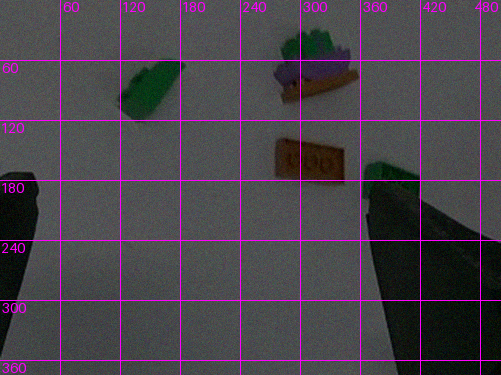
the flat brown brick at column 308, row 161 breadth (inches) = 1.3
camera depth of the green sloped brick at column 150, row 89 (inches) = 17.1
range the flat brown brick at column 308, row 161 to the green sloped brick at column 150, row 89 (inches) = 6.2
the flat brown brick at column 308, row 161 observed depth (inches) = 20.3
